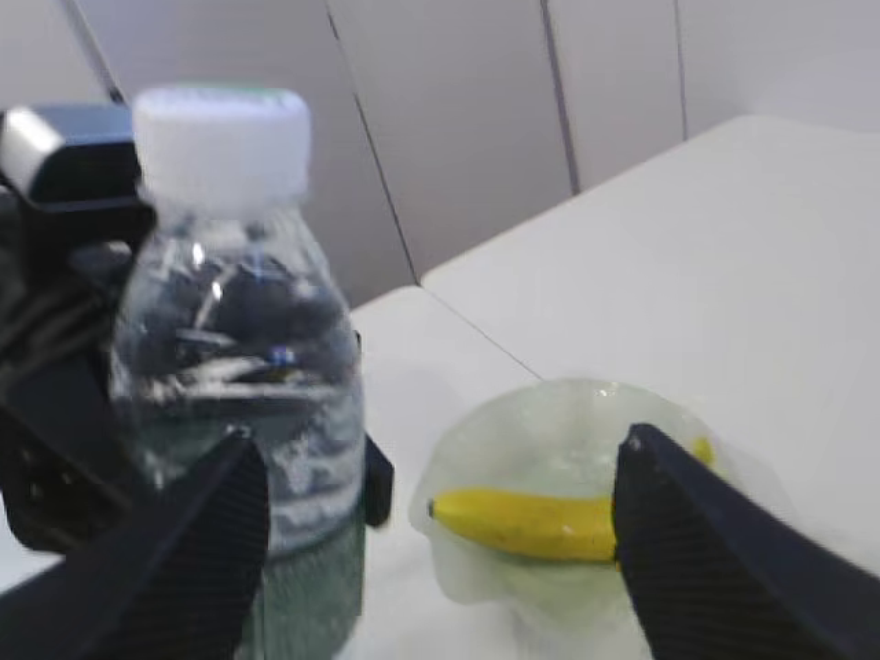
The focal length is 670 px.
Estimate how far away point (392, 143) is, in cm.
141.4
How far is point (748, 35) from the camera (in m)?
1.006
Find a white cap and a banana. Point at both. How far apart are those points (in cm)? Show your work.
White cap: pixel (217, 147), depth ≈ 15.8 cm
Banana: pixel (517, 523), depth ≈ 46.5 cm
Offset in the image plane ≈ 21.4 cm
Depth offset = 46.5 - 15.8 = 30.7 cm
Total distance = √(offset in the image plane² + depth offset²) = √(21.4² + 30.7²) = 37.4 cm
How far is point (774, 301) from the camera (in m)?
0.659
